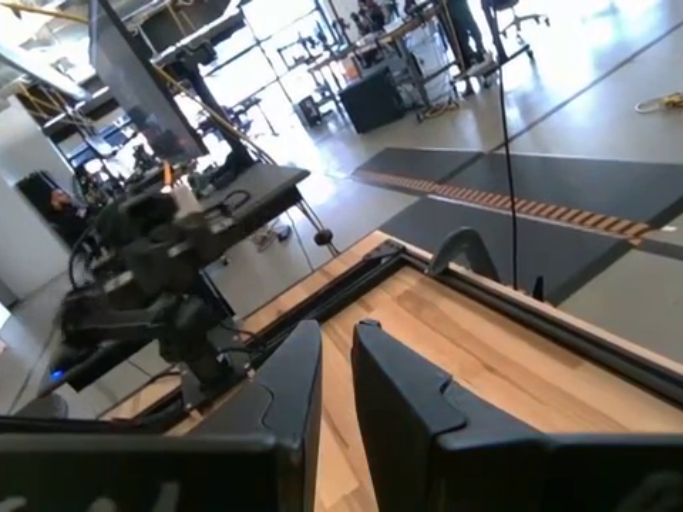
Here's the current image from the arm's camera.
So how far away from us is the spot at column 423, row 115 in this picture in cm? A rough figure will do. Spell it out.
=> four hundred fifty-one centimetres
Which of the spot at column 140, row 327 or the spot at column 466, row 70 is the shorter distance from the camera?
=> the spot at column 140, row 327
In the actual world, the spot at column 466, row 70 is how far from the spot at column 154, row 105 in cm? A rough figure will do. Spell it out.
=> three hundred ninety-two centimetres
